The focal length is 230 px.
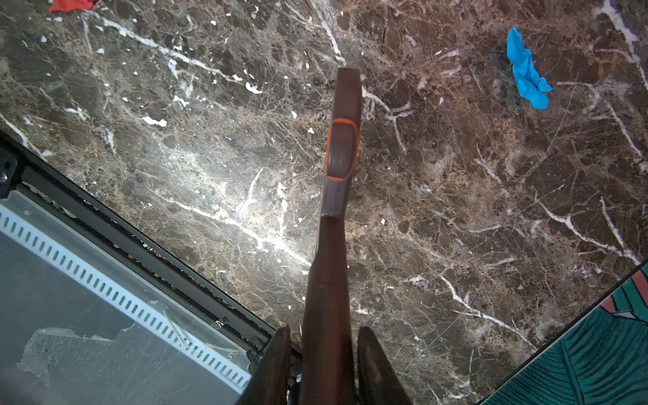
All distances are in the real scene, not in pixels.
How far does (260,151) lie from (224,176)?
0.059 metres

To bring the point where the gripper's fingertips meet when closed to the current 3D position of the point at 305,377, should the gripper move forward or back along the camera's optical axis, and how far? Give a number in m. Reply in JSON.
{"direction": "back", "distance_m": 0.017}

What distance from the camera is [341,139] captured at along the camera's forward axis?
4.86 inches

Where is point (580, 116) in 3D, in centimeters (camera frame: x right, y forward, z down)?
(31.7, 27.8, -10.9)

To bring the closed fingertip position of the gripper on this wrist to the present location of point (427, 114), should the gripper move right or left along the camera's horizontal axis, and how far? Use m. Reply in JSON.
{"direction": "right", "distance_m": 0.133}

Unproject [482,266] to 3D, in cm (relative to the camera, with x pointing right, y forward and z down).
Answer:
(23.0, 32.4, 7.4)

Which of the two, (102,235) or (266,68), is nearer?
(266,68)

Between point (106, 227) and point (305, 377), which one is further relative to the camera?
point (106, 227)

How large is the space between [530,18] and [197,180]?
1.447ft

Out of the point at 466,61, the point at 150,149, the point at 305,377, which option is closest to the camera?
the point at 305,377

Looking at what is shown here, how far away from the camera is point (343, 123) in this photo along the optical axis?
12.5 centimetres

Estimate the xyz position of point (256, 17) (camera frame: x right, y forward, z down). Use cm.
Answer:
(-7.6, 26.5, -21.1)

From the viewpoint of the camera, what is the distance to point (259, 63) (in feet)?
0.905

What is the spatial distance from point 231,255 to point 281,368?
11.38 inches

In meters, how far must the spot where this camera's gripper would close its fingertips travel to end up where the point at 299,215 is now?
0.228

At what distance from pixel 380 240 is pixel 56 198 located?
460 millimetres

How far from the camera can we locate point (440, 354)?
1.169ft

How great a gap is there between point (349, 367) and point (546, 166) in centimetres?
36.5

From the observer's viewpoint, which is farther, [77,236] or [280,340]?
[77,236]

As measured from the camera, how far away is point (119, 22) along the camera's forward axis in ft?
0.887

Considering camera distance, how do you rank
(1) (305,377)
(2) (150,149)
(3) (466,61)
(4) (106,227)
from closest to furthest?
(1) (305,377), (3) (466,61), (2) (150,149), (4) (106,227)

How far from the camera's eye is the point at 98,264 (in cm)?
33.8

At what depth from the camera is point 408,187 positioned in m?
0.303

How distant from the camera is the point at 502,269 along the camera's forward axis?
32.4 centimetres

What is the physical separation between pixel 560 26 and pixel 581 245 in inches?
10.30

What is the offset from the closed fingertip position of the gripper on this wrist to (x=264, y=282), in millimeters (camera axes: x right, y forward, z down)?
(-84, 245, 51)

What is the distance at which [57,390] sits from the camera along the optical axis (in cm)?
38.9
